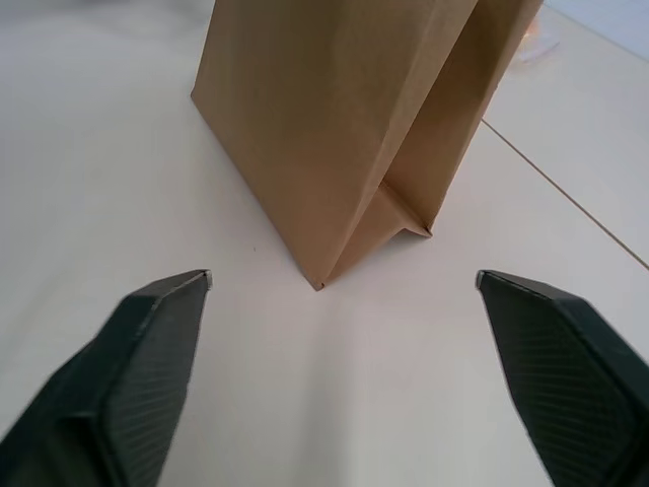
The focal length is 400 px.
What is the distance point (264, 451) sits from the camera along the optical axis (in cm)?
15.5

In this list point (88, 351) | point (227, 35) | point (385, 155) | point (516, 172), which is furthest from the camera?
point (516, 172)

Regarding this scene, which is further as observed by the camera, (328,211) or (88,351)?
(328,211)

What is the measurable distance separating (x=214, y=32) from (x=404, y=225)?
161 millimetres

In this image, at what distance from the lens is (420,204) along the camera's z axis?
23.4cm

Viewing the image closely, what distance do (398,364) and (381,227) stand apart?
77 mm

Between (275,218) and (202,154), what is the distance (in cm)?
7.5

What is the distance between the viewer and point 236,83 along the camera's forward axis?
226 mm

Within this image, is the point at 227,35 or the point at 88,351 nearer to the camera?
the point at 88,351

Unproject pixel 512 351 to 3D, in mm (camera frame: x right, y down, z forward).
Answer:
(42, 23, 86)

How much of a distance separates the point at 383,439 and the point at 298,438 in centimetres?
3.6

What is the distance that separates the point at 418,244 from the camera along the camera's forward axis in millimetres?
238

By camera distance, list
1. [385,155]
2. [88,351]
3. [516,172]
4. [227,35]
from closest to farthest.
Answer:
[88,351] → [385,155] → [227,35] → [516,172]

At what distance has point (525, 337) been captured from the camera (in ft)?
0.263

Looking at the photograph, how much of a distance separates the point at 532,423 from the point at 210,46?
0.253m

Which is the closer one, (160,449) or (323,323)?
(160,449)

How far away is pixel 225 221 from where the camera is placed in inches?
8.89

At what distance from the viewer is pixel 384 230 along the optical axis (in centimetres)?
22.7

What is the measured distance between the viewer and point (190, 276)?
0.315ft

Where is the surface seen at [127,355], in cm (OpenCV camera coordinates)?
(-2.9, 1.7, 6.0)

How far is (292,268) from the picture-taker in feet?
0.705

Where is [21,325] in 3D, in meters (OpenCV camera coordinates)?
(-0.127, 0.035, 0.168)
